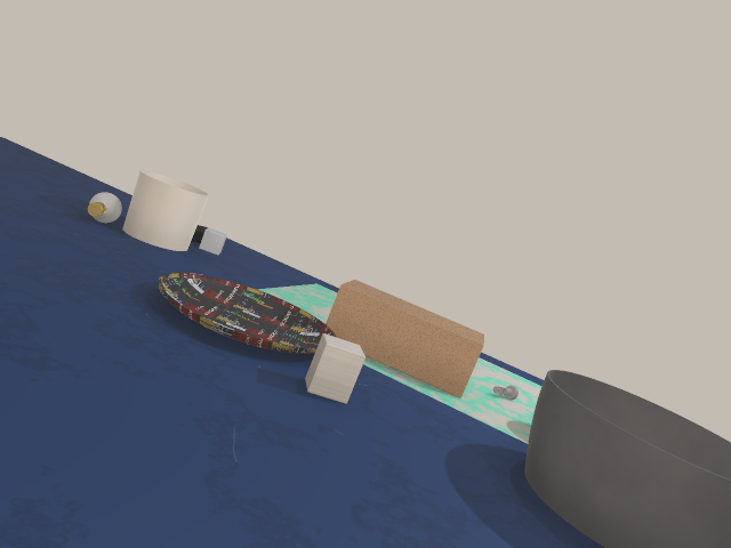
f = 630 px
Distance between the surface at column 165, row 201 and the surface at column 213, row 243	11.4 centimeters
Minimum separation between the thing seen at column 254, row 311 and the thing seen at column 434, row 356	0.7 centimeters
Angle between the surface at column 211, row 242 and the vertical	0°
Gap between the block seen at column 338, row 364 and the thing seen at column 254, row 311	2.4 centimeters
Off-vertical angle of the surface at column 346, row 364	0°
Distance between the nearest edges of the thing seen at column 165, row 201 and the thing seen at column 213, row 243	2.3 centimeters
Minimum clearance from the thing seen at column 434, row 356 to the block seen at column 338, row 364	13.2 centimeters
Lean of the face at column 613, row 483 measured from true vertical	10°
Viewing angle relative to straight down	82°
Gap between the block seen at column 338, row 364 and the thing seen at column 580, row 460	13.7 centimeters
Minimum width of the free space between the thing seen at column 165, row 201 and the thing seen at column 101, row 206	0.7 centimeters
